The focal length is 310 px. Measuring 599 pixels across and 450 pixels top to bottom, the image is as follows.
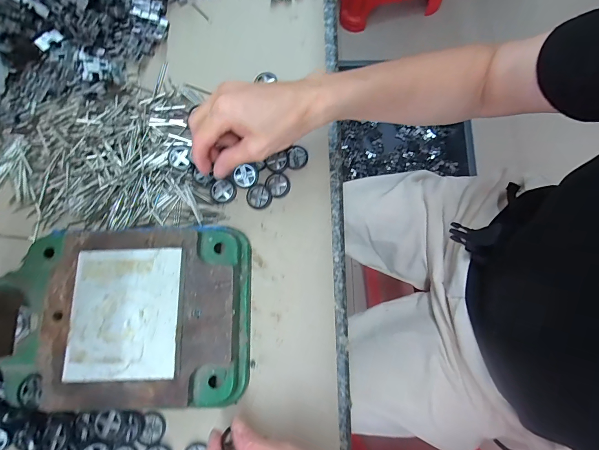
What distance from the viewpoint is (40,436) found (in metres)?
0.279

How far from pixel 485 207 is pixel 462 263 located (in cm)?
9.0

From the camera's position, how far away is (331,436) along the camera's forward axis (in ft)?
0.945

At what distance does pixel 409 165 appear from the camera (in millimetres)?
922

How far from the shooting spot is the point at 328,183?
342 mm

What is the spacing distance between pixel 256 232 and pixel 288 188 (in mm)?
59

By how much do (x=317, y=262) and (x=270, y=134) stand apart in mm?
137

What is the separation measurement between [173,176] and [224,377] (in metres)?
0.212

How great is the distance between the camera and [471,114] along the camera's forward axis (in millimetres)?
344

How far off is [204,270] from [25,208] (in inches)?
9.18

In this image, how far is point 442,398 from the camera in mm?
394

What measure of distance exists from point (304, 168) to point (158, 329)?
0.211 meters

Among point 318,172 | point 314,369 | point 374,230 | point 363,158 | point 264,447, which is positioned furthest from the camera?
point 363,158

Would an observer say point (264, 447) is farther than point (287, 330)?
No

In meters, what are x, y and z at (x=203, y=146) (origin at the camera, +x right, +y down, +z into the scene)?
(-0.086, -0.070, 0.279)

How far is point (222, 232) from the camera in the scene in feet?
0.998

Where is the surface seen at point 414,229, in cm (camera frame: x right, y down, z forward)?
(18.0, 0.7, 48.8)

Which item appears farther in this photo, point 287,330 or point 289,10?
point 289,10

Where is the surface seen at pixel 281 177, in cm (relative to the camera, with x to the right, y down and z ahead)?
(-2.0, -5.2, 33.8)

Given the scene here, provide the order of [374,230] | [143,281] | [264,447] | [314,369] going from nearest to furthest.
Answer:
[264,447] → [143,281] → [314,369] → [374,230]

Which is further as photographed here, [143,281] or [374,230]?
[374,230]

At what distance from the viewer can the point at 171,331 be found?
0.853ft

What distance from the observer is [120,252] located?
0.278m
